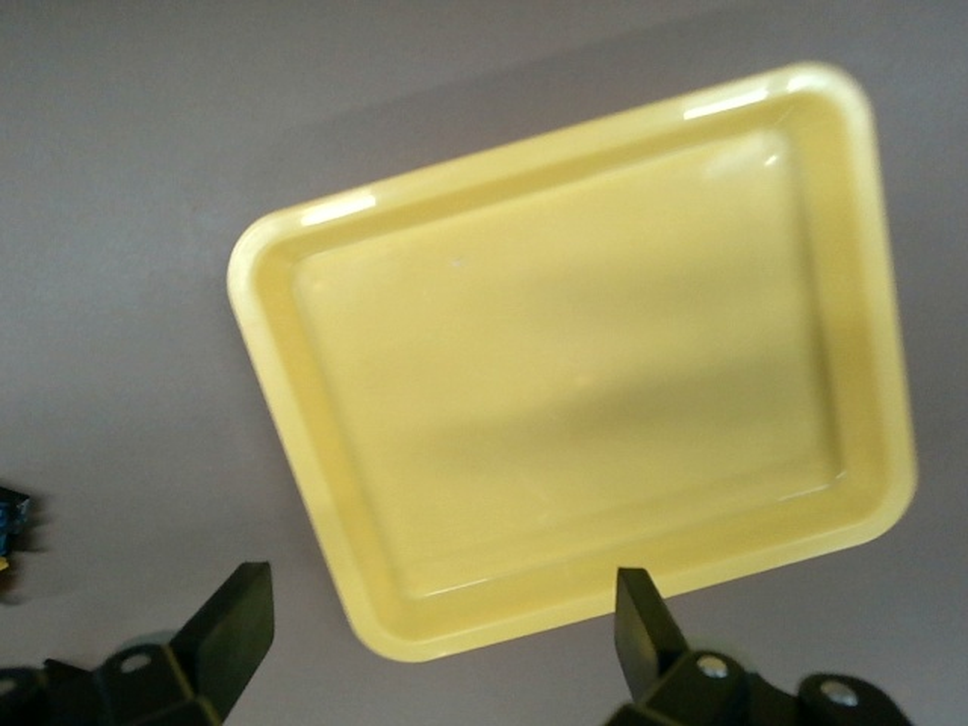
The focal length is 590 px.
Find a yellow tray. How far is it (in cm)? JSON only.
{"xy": [555, 359], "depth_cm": 34.0}
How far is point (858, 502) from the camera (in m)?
0.344
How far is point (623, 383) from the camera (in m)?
0.344
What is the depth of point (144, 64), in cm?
30.2
